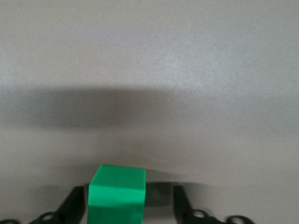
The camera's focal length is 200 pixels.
distance from fingertips to the green cube at (116, 206)	4 cm
